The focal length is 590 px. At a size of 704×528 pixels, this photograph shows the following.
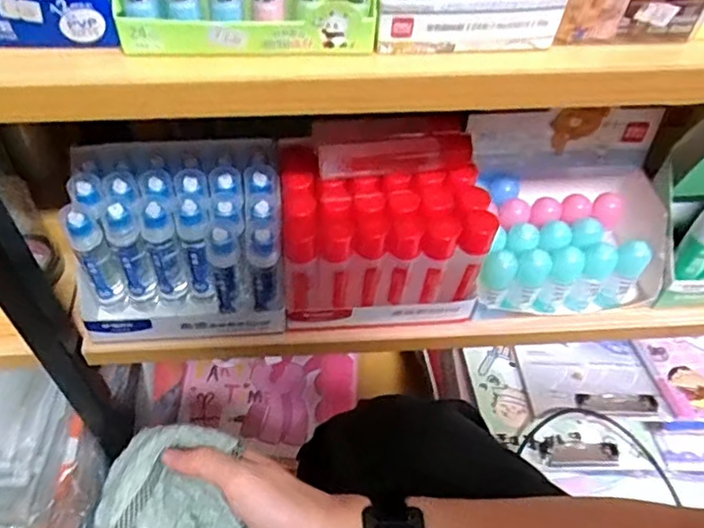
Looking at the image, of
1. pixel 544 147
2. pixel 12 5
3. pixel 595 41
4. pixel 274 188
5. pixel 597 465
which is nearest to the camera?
pixel 12 5

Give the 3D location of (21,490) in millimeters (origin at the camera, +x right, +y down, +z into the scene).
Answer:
(-328, 224, 555)

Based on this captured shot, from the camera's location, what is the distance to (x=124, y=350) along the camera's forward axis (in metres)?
0.53

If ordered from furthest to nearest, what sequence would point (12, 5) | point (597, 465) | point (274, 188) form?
point (597, 465) > point (274, 188) > point (12, 5)

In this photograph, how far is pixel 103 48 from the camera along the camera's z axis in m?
0.34

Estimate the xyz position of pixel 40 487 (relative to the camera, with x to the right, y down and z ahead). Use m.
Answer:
(-0.316, 0.226, 0.571)

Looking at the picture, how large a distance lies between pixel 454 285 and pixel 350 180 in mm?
127

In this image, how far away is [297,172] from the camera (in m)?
0.52

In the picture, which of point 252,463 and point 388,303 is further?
point 388,303

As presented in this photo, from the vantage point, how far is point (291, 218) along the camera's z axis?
0.48 metres

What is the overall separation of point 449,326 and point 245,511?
294 mm

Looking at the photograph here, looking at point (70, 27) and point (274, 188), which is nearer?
point (70, 27)

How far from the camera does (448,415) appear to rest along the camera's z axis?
454 mm

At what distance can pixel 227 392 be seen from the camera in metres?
0.73

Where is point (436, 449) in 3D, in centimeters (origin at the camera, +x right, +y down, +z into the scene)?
(6.4, 14.1, 44.9)

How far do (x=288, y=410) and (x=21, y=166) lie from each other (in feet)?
1.41

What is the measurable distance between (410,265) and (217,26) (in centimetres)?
24.7

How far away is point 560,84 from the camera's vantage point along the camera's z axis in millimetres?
355

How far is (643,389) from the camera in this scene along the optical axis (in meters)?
0.78

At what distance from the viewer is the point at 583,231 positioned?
1.837 feet

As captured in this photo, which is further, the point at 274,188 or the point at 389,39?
the point at 274,188

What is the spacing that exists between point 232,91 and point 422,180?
0.728ft

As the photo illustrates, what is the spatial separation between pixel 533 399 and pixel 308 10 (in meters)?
0.59
